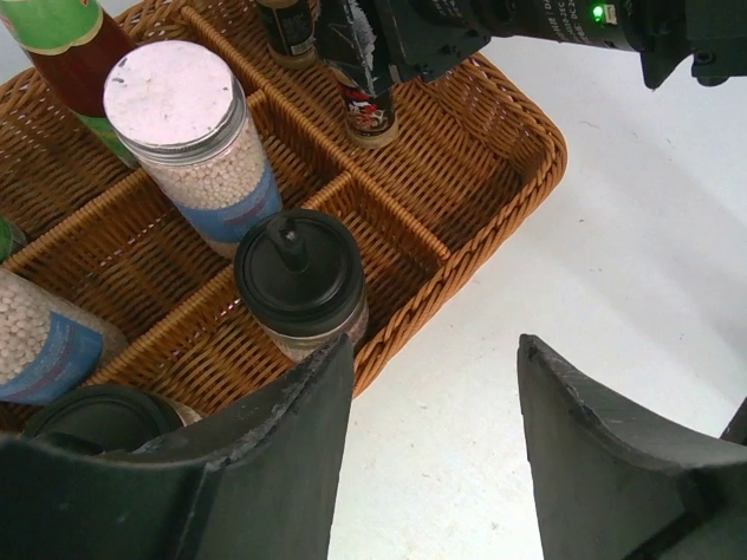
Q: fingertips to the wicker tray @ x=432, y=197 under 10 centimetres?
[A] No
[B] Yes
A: [A]
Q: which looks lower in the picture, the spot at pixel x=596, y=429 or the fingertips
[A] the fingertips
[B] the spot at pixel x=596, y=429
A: [B]
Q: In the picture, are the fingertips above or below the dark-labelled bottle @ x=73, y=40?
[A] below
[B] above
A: [A]
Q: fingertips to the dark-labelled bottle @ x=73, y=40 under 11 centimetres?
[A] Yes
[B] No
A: [B]
